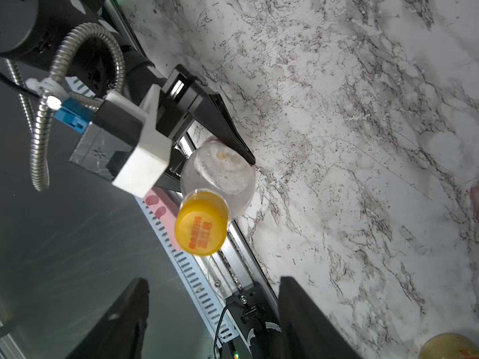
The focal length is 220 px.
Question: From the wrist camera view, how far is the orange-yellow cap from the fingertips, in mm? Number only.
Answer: 34

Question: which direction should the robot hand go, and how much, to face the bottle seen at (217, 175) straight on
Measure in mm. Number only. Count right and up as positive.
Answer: [-1, 3]

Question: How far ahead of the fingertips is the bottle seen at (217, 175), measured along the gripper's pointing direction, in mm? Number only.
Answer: 90

